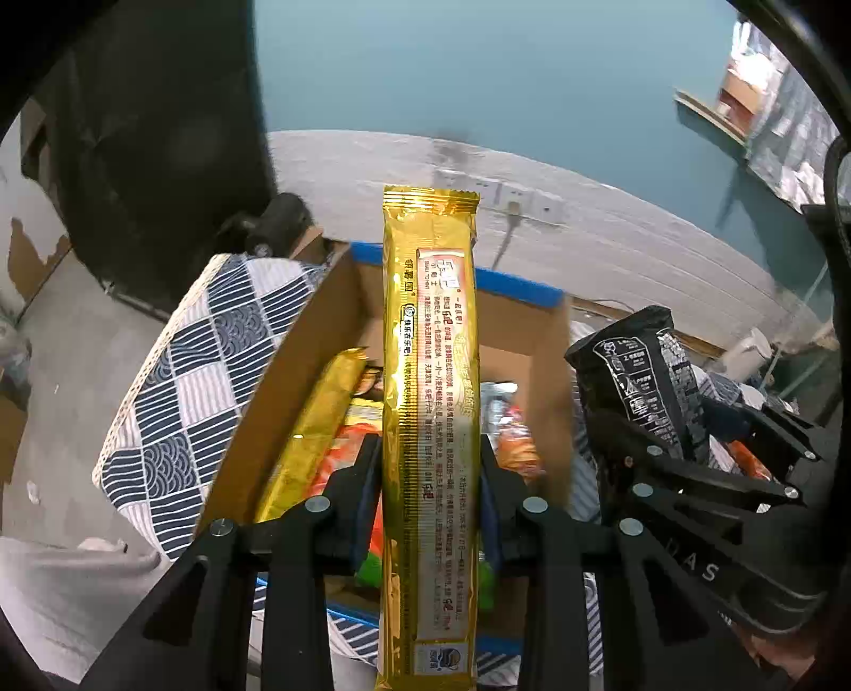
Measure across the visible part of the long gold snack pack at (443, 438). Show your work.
Physical span ~ 2.9 cm
Edge pixels: (383, 438), (479, 439)
Span in the image = sqrt((479 - 383)**2 + (439 - 438)**2) = 96 px
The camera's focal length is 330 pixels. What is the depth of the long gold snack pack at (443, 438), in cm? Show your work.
Distance = focal length * physical span / span in the image = 330 * 2.9 / 96 = 10.0 cm
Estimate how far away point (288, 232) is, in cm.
82.7
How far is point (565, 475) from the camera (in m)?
0.20
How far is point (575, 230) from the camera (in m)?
0.75
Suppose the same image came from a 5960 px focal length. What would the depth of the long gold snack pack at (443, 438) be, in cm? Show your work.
Distance = focal length * physical span / span in the image = 5960 * 2.9 / 96 = 180.0 cm
